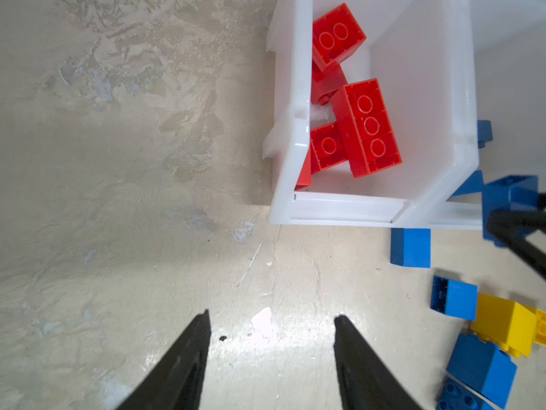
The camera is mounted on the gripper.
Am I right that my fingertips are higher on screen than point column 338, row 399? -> yes
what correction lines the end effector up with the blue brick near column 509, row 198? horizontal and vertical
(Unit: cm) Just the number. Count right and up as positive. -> [+15.8, +2.0]
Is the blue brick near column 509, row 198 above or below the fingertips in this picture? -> above
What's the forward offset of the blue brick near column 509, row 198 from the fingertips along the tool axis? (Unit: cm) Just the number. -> 7.3
